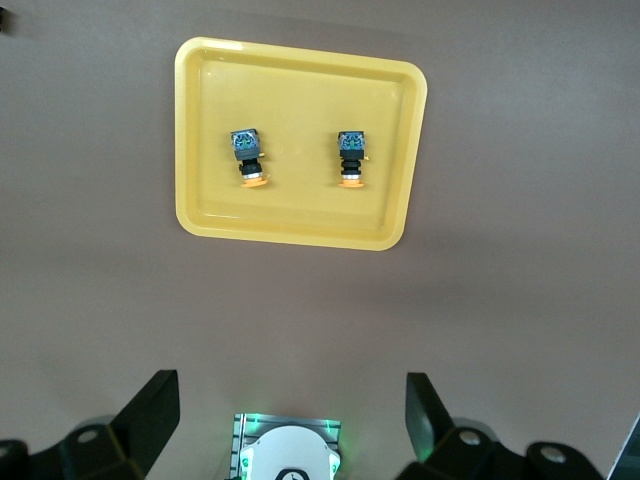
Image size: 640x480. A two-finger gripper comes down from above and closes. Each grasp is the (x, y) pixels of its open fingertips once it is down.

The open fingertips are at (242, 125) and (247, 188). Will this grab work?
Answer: Yes

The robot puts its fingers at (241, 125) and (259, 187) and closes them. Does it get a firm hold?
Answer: Yes

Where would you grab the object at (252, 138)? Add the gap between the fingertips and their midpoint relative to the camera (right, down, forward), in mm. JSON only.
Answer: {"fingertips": [[232, 161], [270, 152]], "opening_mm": 57, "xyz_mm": [-101, -121, 555]}

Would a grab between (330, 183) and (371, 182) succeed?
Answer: Yes

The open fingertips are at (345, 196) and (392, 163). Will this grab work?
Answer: No

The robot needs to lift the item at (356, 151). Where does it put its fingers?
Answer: [[331, 158], [368, 158]]

